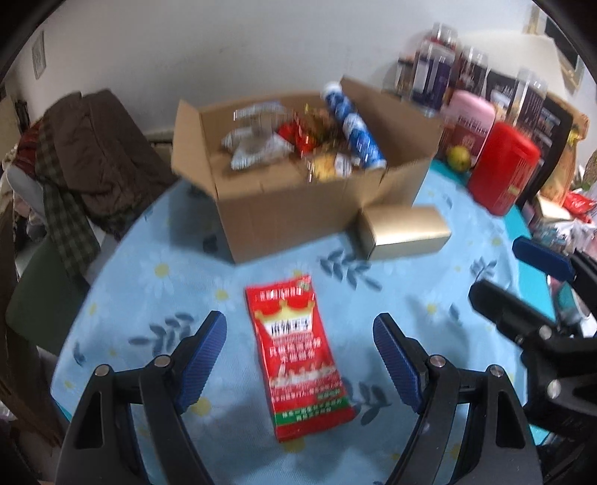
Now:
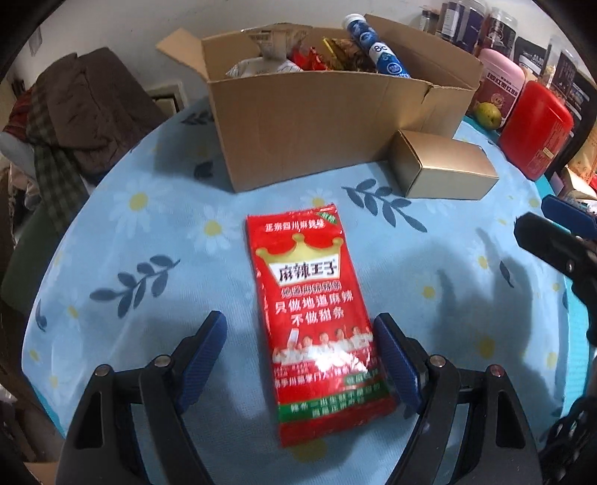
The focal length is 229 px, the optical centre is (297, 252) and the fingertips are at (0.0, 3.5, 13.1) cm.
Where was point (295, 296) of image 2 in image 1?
[282, 343]
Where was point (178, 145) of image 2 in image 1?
[187, 219]
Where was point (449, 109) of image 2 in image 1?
[407, 181]
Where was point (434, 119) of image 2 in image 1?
[393, 193]
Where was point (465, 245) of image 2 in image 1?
[417, 296]
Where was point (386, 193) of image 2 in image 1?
[351, 259]
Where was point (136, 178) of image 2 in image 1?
[157, 249]
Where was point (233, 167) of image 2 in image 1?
[234, 250]
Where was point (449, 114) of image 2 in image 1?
[407, 184]
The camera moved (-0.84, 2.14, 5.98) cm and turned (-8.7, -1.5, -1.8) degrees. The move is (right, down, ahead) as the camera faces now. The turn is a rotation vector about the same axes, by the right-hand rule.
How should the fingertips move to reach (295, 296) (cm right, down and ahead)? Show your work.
Match in image 1: (282, 343)
Lens distortion: small
Without the rotation = (282, 343) rotated by (8.7, 1.5, 1.8) degrees = (286, 304)
Shift in x = 286 - 295 = -9 px, too small to triangulate
Depth ~ 11.4 cm
Right of the camera = (x - centre x) * depth / focal length = (295 - 297) * 11.4 / 229 = -0.1 cm
Down from the camera = (y - centre y) * depth / focal length = (296 - 252) * 11.4 / 229 = 2.2 cm
From the fingertips = (right, down, depth) - fingertips = (-0.1, 2.2, 11.4) - (0.0, 3.5, 13.1) = (-0.1, -1.3, -1.7) cm
Between the fingers? maybe
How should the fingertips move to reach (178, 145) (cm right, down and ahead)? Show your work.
Match in image 1: (187, 219)
Lens distortion: too large to triangulate
Depth ~ 17.8 cm
Right of the camera ~ -11.3 cm
Down from the camera ~ -10.1 cm
From the fingertips = (right, down, depth) - fingertips = (-11.3, -10.1, 17.8) - (0.0, 3.5, 13.1) = (-11.3, -13.6, 4.7) cm
Between the fingers? no
